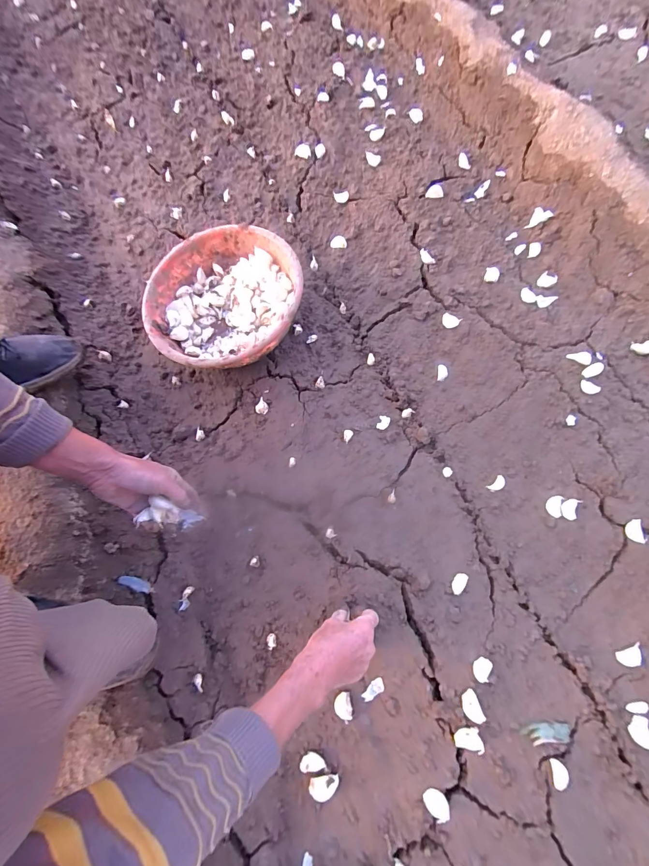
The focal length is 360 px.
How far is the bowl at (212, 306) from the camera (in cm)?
65.9
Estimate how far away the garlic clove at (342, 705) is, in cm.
50.6
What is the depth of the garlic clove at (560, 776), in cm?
45.9
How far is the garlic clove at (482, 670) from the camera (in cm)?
50.0
